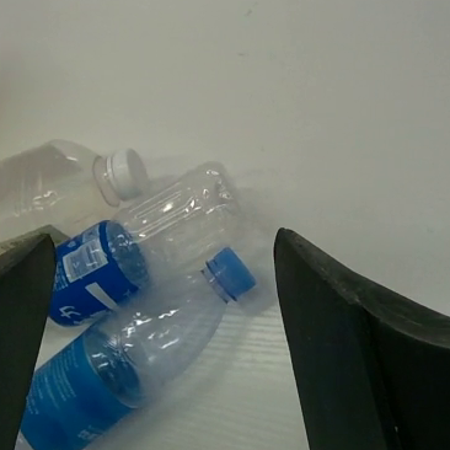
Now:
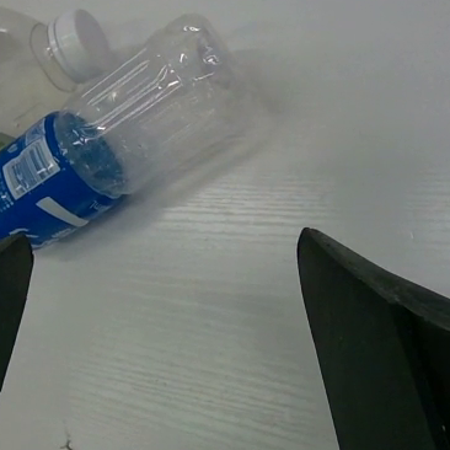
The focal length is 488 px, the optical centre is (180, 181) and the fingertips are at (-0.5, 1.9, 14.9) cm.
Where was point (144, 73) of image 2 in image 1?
[177, 199]
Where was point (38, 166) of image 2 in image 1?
[91, 259]
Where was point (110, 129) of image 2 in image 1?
[148, 237]
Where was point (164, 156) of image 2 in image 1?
[183, 261]
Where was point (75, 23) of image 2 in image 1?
[127, 159]
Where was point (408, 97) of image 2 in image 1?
[364, 229]
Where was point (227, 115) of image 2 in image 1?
[232, 235]
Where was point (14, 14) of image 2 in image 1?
[82, 148]
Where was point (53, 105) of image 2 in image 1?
[103, 215]
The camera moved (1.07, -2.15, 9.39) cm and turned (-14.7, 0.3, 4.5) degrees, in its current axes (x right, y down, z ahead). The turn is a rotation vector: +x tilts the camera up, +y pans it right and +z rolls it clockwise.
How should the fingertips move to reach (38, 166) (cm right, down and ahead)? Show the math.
In image 1: (91, 259)
Lens distortion: small
Corrected for the turn = (91, 259) rotated by (14.7, -0.3, -4.5) degrees = (91, 140)
Parallax in x = 91 - 38 = 53 px
Pixels from centre = 91 - 180 = -89 px
Depth = (focal length * move right - pixels from centre * move ahead) / parallax = (488 * 1.07 - (-89) * 9.39) / 53 = (522.16 - (-835.71)) / 53 = 1357.87 / 53 = 25.6 cm
Right of the camera = (x - centre x) * depth / focal length = (38 - 180) * 25.6 / 488 = -7.4 cm
Down from the camera = (y - centre y) * depth / focal length = (166 - 181) * 25.6 / 488 = -0.8 cm
From the fingertips = (right, down, depth) - fingertips = (-7.4, -0.8, 25.6) - (-0.5, 1.9, 14.9) = (-6.9, -2.7, 10.7) cm
Between the fingers? no
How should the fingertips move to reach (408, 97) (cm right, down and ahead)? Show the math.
In image 1: (364, 229)
Lens distortion: small
Corrected for the turn = (364, 229) rotated by (14.7, -0.3, -4.5) degrees = (361, 88)
Parallax in x = 361 - 408 = -47 px
Pixels from centre = 361 - 180 = 181 px
Depth = (focal length * move right - pixels from centre * move ahead) / parallax = (488 * 1.07 - 181 * 9.39) / (-47) = (522.16 - 1699.59) / (-47) = -1177.43 / (-47) = 25.1 cm
Right of the camera = (x - centre x) * depth / focal length = (408 - 180) * 25.1 / 488 = 11.7 cm
Down from the camera = (y - centre y) * depth / focal length = (97 - 181) * 25.1 / 488 = -4.3 cm
From the fingertips = (right, down, depth) - fingertips = (11.7, -4.3, 25.1) - (-0.5, 1.9, 14.9) = (12.2, -6.2, 10.2) cm
Between the fingers? no
